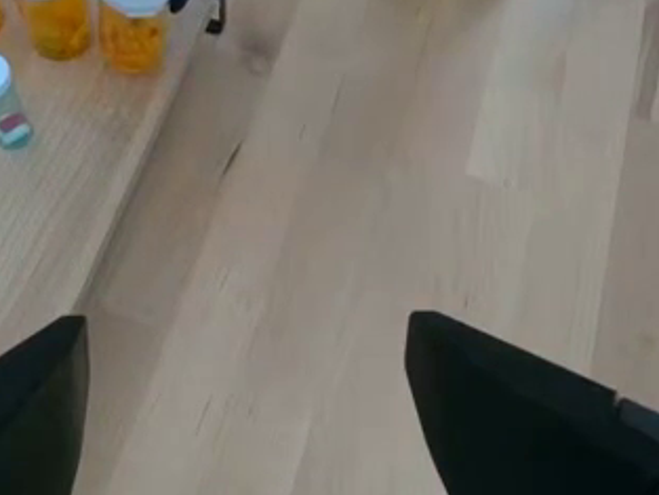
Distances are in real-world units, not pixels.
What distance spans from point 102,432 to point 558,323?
0.897 ft

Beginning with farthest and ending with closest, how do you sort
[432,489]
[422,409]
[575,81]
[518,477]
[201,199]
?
[575,81] → [201,199] → [432,489] → [422,409] → [518,477]

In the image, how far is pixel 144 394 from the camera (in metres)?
0.381

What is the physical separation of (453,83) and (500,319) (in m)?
0.168

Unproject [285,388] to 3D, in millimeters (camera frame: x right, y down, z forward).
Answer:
(-27, 81, 395)

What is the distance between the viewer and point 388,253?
43.6 cm

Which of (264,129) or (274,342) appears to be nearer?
(274,342)

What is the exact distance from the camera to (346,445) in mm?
388

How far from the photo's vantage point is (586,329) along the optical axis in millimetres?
435

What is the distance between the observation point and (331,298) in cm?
42.0

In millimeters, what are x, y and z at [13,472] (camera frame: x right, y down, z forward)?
(-33, 24, 66)

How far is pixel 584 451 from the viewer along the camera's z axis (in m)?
0.074

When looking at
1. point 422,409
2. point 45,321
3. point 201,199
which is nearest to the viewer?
point 422,409

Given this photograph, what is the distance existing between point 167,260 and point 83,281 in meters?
0.068

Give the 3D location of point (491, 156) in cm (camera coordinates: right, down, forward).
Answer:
(10.3, -6.0, 47.3)

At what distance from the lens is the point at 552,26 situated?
52.2cm

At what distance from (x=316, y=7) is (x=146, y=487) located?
0.350 meters

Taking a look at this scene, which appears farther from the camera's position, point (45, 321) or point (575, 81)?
point (575, 81)

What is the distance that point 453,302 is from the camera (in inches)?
16.92

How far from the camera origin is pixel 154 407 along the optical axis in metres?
0.379

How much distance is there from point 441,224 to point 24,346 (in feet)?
1.244

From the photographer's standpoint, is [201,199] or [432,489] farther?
[201,199]

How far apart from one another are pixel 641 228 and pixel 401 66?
184mm
